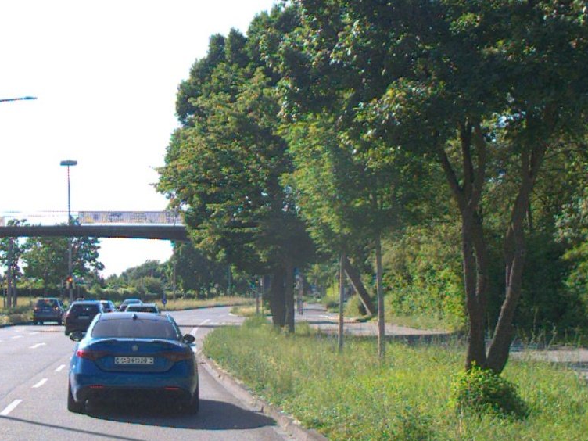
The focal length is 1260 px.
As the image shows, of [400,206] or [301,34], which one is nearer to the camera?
[301,34]

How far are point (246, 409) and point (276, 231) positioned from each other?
2657cm

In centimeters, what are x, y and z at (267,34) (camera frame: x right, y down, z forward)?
(-34, -210, 1527)

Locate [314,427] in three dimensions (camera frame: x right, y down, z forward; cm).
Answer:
(25, 234, 1503)

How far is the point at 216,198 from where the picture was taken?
51.7m

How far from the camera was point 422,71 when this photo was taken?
43.6 ft

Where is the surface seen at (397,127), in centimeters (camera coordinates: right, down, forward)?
(103, -90, 1307)

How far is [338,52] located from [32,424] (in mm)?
5966

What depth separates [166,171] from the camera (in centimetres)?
4536

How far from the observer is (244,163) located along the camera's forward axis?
145 ft

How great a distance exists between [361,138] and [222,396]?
7.11 m

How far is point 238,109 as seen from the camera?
43368 mm

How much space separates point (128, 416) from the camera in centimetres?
1743

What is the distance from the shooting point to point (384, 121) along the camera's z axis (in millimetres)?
12994

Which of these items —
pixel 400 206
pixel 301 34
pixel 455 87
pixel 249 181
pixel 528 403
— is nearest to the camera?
pixel 455 87

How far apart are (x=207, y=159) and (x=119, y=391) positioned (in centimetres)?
2779

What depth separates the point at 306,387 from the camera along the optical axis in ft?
60.4

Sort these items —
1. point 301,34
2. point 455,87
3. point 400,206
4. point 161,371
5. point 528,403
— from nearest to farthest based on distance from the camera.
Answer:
point 455,87 → point 528,403 → point 301,34 → point 161,371 → point 400,206

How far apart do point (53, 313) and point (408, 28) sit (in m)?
63.9

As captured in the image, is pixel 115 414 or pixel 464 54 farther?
pixel 115 414

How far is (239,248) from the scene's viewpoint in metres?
50.3

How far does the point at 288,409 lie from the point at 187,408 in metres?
1.39
